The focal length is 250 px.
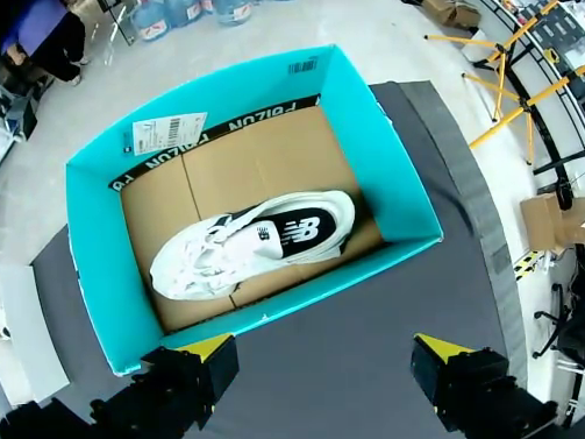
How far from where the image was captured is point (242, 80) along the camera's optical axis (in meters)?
0.281

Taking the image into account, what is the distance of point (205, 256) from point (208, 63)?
1603 mm

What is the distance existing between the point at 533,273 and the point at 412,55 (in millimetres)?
1935

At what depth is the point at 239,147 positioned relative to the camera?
390 millimetres

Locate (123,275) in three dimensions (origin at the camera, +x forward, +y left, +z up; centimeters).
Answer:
(29.7, 25.7, -7.2)

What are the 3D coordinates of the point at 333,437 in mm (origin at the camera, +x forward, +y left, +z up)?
(307, -59, -390)

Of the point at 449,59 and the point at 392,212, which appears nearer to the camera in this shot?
the point at 392,212

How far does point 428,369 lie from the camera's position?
0.073 m

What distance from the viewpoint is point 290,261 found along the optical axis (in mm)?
274

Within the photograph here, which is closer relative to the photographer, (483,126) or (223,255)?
(223,255)

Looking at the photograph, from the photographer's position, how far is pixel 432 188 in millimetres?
395

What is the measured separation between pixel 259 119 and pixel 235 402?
0.477 m

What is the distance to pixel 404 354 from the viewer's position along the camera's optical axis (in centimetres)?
33.9

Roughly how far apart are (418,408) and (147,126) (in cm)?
65.4

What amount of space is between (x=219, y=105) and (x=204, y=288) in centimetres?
24.5

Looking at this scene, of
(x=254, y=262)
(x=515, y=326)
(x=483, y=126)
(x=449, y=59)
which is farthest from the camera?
(x=449, y=59)

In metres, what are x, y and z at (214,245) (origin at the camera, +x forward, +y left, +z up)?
(0.280, 0.093, -0.028)

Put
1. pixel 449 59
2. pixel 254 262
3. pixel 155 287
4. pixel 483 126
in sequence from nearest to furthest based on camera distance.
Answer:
pixel 254 262 < pixel 155 287 < pixel 483 126 < pixel 449 59

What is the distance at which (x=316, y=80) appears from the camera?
1.085 feet

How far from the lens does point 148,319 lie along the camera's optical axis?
12.14 inches

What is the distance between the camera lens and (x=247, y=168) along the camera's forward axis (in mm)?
384

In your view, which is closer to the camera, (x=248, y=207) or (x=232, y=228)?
(x=232, y=228)

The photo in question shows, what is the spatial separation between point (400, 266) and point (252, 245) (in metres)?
0.245
